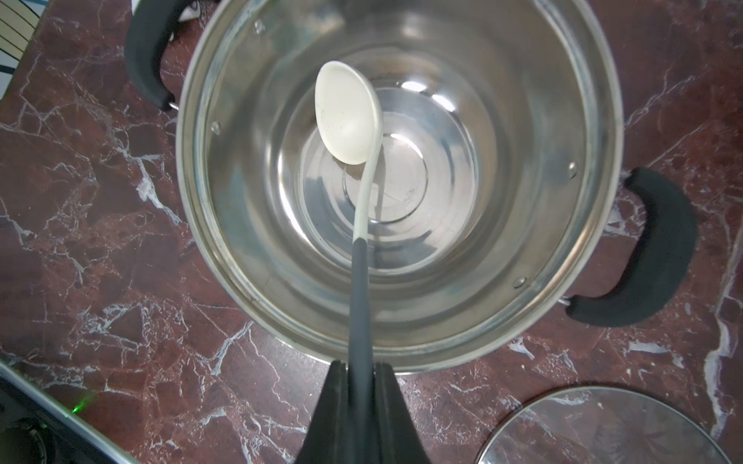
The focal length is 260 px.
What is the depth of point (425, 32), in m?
0.217
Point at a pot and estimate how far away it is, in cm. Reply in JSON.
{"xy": [493, 78], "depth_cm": 20.8}
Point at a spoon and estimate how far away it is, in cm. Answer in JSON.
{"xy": [346, 102], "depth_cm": 21.0}
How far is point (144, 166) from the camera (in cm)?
29.7
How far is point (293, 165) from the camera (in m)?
0.267
